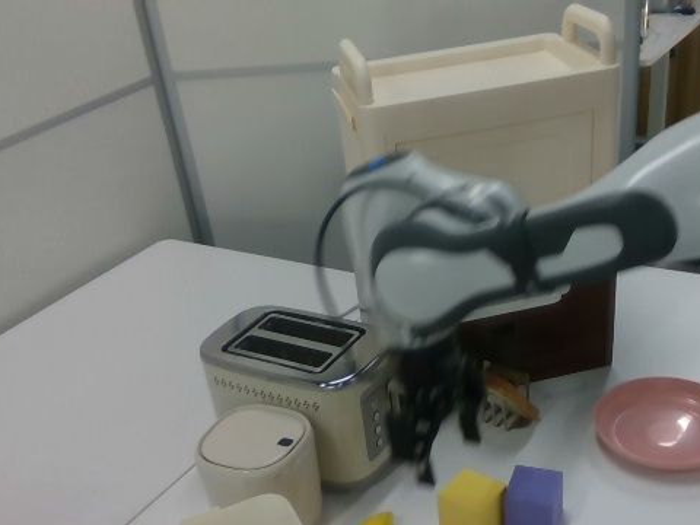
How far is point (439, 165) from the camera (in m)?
0.813
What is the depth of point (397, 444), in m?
0.905
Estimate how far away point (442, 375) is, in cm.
89.5
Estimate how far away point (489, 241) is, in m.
0.682
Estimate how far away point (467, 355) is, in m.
0.974
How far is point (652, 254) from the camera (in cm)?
64.4
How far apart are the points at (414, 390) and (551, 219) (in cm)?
30.0
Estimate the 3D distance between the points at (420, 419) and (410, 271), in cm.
25.7
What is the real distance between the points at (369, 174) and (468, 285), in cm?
16.8
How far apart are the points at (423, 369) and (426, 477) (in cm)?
12.4
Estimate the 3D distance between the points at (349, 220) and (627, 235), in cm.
29.8
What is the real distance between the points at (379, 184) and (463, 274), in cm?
15.3
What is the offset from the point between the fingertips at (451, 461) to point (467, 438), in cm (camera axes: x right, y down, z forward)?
1.9, -2.3, 3.1
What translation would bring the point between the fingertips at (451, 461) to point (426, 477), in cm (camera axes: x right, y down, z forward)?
-2.8, 1.1, -4.6
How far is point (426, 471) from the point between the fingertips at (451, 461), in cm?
5.5
